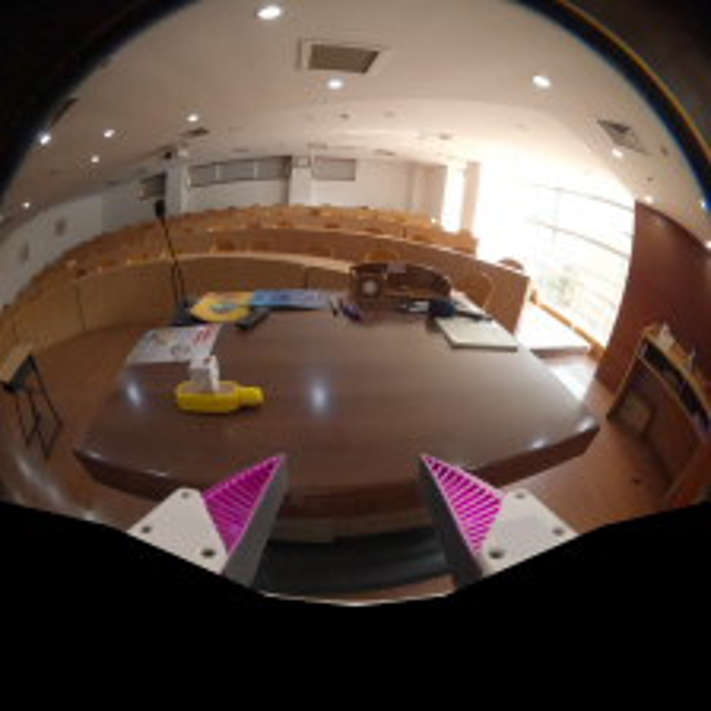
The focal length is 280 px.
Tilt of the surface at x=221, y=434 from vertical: 90°
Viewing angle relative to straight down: 59°
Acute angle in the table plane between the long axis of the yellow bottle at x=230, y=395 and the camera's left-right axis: 11°
